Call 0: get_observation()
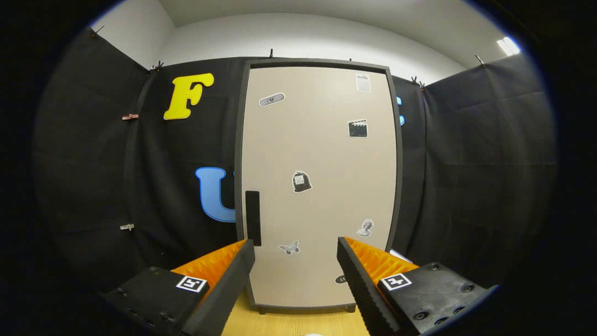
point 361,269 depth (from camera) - 3.7 inches
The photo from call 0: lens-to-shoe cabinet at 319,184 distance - 14.9 inches
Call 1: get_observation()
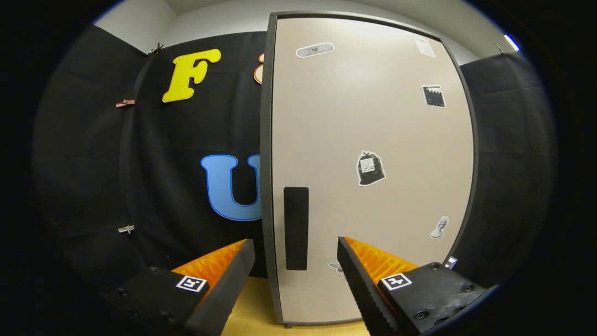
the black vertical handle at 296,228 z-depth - 9.6 inches
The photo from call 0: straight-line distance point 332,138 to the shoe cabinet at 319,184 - 4.5 inches
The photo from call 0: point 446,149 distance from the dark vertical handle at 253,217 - 41.4 inches
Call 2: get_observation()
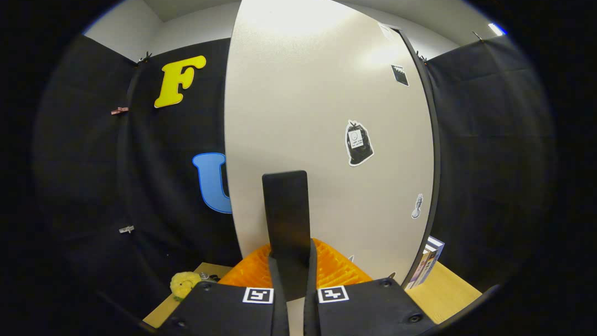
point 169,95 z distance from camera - 24.1 inches
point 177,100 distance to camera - 24.5 inches
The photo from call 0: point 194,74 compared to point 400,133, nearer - point 400,133
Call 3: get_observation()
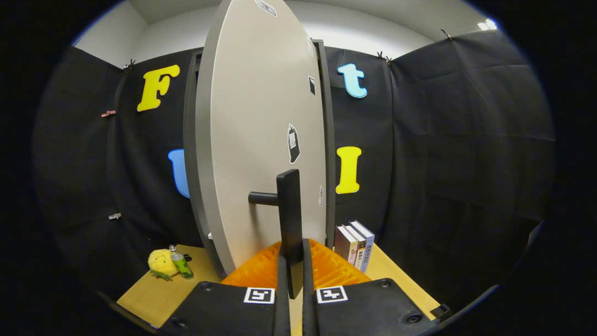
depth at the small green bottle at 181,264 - 19.9 inches
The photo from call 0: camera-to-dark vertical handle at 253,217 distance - 15.2 inches
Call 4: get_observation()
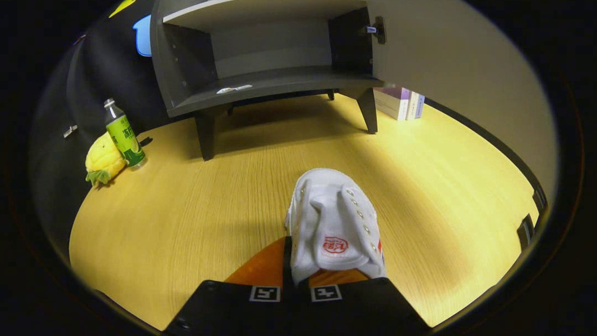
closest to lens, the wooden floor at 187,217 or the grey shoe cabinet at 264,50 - the wooden floor
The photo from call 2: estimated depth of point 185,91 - 24.6 inches
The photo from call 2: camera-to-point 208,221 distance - 26.7 inches
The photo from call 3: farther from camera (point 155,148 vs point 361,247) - point 155,148
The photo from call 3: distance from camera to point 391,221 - 43.3 inches
